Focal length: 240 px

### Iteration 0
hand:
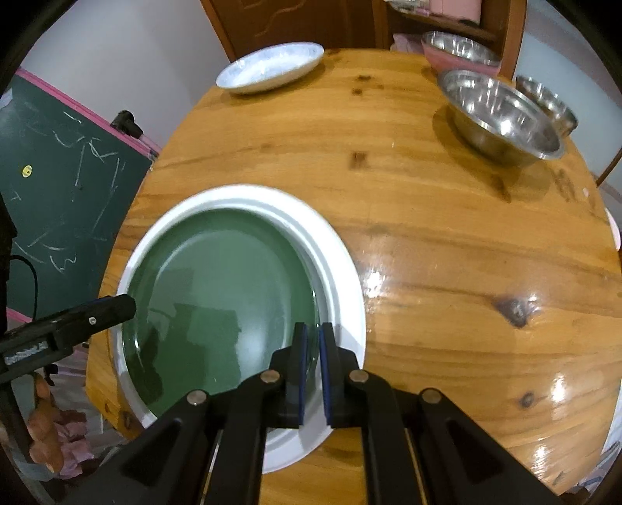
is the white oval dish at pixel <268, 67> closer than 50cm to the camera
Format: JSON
{"estimate": true}
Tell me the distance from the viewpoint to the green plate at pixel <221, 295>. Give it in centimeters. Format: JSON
{"estimate_cm": 16.1}
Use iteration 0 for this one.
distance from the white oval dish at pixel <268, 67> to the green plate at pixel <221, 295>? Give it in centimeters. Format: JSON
{"estimate_cm": 39.2}
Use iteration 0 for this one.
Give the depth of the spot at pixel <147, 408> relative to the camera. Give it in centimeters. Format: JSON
{"estimate_cm": 12.9}

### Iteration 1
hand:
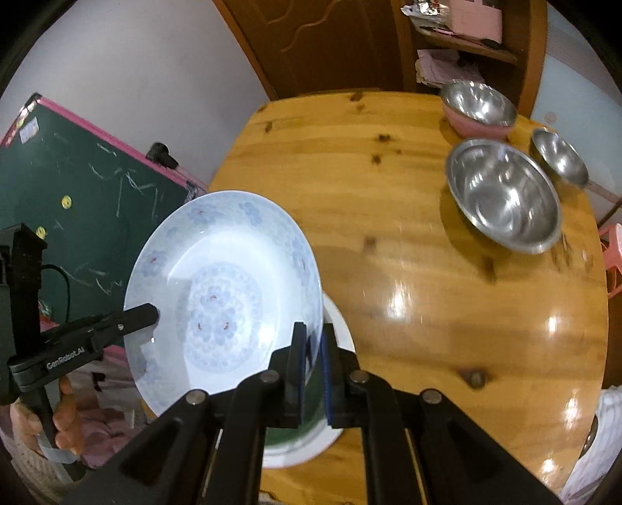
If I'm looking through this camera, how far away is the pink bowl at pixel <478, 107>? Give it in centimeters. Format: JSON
{"estimate_cm": 23.0}
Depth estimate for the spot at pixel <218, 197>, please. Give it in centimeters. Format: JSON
{"estimate_cm": 16.2}
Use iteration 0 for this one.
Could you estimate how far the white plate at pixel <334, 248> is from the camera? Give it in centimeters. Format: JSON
{"estimate_cm": 14.8}
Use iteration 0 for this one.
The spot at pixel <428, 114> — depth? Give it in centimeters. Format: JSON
{"estimate_cm": 20.4}
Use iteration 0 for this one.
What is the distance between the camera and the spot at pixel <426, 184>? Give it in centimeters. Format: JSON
{"estimate_cm": 17.3}
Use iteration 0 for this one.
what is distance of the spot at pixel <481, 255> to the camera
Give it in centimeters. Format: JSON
{"estimate_cm": 14.5}
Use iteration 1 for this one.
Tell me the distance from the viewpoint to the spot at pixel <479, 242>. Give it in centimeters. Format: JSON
{"estimate_cm": 21.5}
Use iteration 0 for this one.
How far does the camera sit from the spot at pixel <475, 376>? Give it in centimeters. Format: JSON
{"estimate_cm": 11.9}
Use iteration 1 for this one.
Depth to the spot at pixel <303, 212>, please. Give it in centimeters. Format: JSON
{"estimate_cm": 29.7}
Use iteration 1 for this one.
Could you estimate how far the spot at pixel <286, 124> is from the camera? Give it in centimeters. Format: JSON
{"estimate_cm": 38.5}
